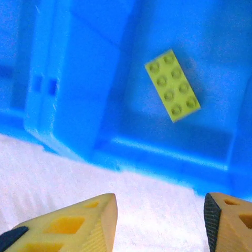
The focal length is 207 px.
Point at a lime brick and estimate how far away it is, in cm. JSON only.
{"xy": [172, 85], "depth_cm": 20.4}
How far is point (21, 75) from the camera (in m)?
0.259
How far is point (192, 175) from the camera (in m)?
0.183
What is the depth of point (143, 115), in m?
0.233
